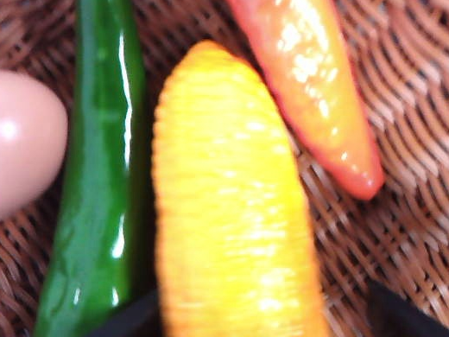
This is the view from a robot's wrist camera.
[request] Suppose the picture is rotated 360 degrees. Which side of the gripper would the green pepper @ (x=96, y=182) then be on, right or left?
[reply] left
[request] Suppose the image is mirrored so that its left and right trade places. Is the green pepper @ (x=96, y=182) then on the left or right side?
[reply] right
